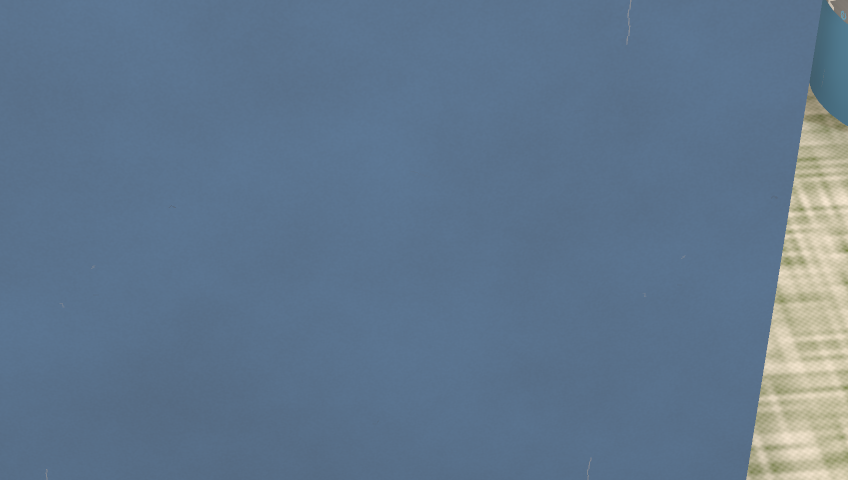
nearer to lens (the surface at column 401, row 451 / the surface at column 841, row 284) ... the surface at column 401, row 451
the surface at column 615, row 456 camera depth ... 54.6 centimeters
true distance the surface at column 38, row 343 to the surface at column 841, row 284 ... 28.3 centimeters
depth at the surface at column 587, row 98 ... 47.1 centimeters
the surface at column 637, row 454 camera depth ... 54.6 centimeters
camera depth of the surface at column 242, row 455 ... 54.0 centimeters
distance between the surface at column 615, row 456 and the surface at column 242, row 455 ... 10.1 centimeters
